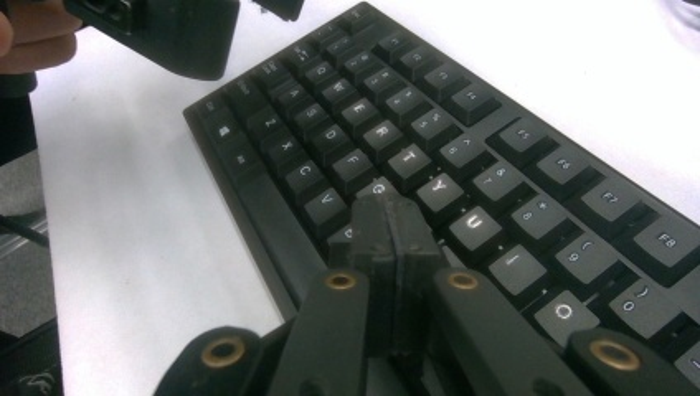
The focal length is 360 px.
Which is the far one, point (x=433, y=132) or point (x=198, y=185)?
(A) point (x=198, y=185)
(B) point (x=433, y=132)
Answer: A
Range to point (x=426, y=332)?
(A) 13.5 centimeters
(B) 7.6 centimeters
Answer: B
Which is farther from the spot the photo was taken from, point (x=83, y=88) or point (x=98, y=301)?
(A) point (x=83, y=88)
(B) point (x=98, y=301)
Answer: A
